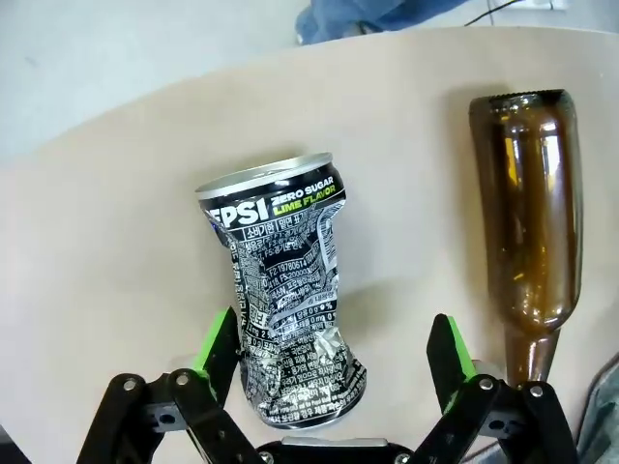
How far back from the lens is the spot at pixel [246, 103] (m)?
0.145
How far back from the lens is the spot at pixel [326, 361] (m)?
0.136
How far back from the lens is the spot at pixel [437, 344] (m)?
0.129
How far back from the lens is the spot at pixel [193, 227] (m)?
0.154
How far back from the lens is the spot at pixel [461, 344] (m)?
0.114
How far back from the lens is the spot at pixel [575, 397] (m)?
0.248
